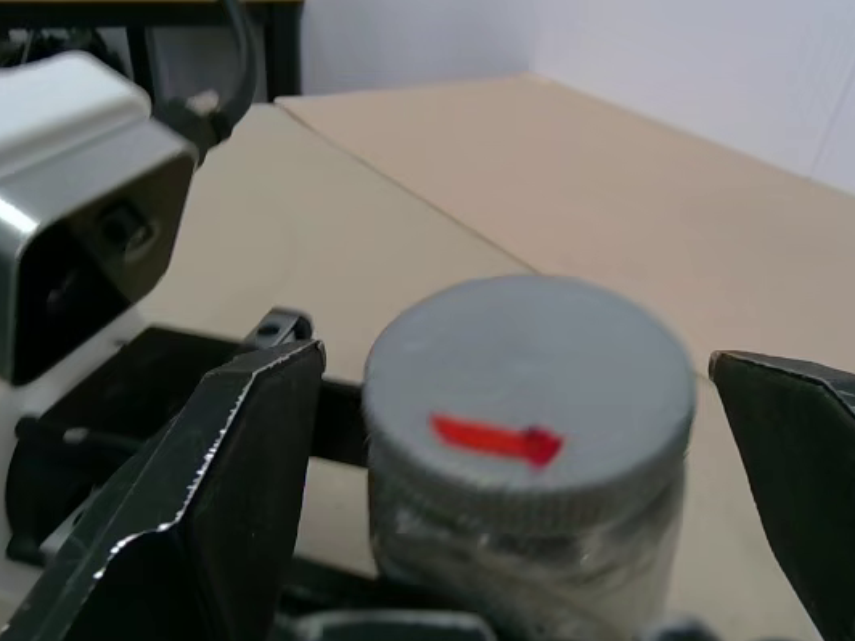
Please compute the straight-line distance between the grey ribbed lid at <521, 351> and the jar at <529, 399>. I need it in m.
0.010 metres
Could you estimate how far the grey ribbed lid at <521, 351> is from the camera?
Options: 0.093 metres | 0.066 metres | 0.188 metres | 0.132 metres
0.093 metres
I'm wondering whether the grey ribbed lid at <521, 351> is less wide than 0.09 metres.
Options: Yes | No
Yes
